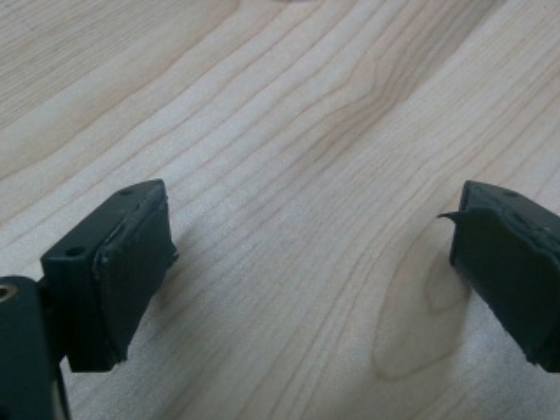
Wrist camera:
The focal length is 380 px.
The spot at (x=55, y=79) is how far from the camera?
13.0 centimeters

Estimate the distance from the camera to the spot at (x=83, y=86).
12.8 centimeters

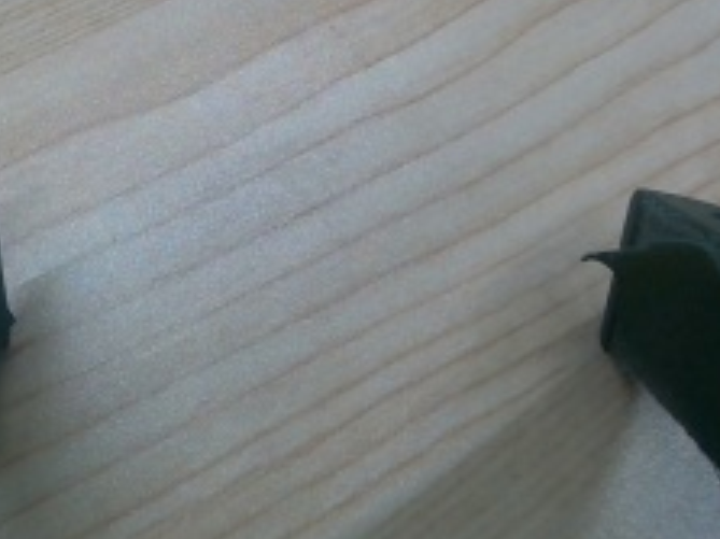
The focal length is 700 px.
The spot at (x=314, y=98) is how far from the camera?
11.4 centimeters

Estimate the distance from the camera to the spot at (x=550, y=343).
10.5 centimeters

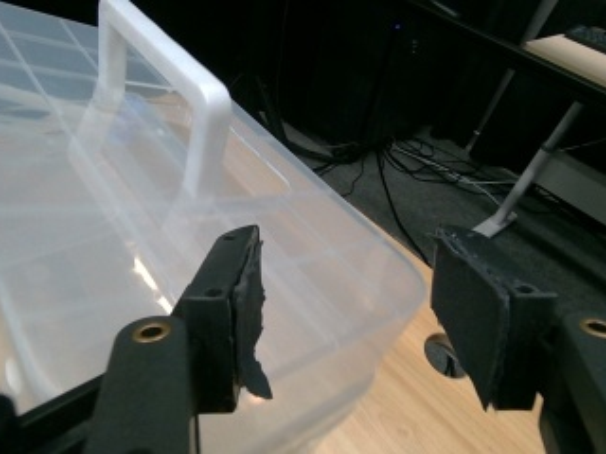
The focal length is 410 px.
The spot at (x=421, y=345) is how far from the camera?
40.1 centimeters

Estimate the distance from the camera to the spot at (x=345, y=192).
167.9 centimeters

